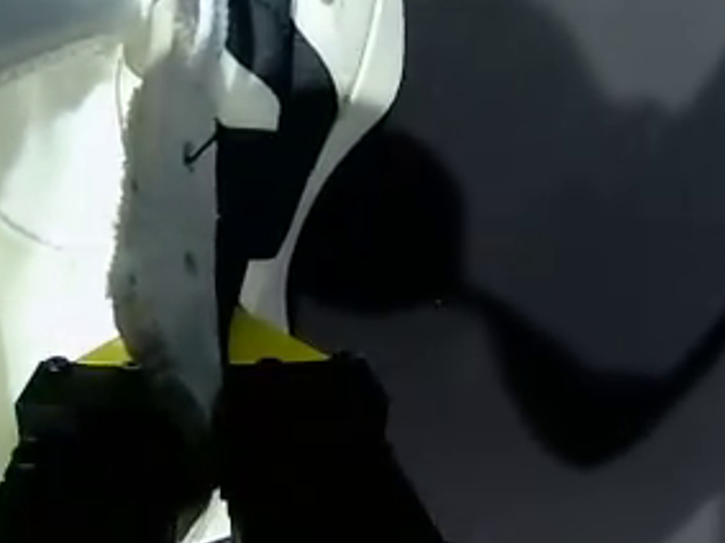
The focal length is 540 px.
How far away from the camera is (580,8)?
183 millimetres

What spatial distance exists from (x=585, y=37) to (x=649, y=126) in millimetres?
45

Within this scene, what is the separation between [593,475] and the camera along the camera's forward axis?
224 millimetres

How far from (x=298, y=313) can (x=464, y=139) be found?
3.38 inches

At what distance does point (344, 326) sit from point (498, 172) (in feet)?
0.254

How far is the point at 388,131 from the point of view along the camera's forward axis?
0.615 ft

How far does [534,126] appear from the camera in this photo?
0.191 meters

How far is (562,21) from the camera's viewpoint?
7.21 inches

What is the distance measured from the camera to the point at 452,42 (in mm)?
182

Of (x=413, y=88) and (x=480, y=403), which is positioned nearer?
(x=413, y=88)

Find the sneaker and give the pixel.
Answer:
(8, 34)

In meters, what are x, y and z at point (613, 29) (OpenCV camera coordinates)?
(0.105, -0.083, 0.185)

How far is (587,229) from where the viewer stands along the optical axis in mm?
200

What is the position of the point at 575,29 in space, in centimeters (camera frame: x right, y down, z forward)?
(8.7, -8.3, 18.4)

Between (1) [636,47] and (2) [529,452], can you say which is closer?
(1) [636,47]

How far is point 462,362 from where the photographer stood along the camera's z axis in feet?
0.680

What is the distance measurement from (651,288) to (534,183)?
0.074 m
